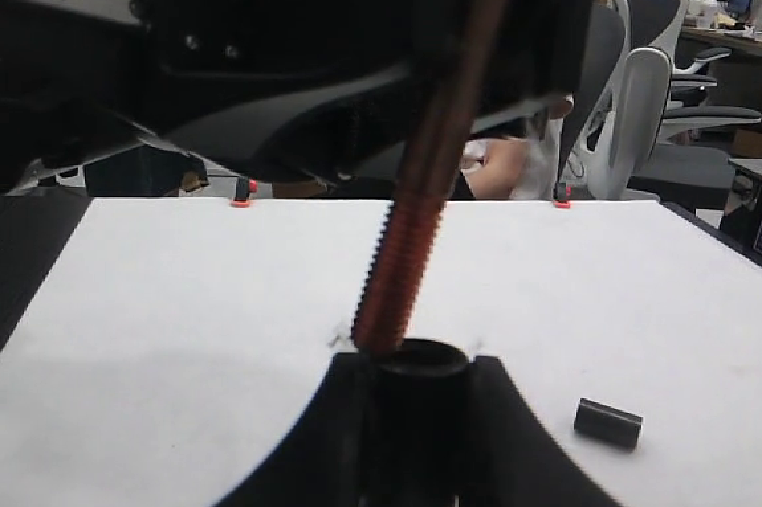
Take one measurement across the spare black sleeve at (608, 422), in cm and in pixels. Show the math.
Real size ≈ 2.0 cm
Edge pixels: (602, 442), (613, 408)
Size in pixels = √((613 − 602)² + (442 − 408)²) = 36 px
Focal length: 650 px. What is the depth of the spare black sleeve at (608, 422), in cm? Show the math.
Depth = focal length × real size / size in pixels = 650 × 2.0 / 36 = 36.1 cm
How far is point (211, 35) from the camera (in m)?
0.131
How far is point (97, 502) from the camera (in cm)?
28.4
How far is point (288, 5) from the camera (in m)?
0.117
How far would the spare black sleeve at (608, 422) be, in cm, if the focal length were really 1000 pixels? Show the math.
Depth = focal length × real size / size in pixels = 1000 × 2.0 / 36 = 55.6 cm
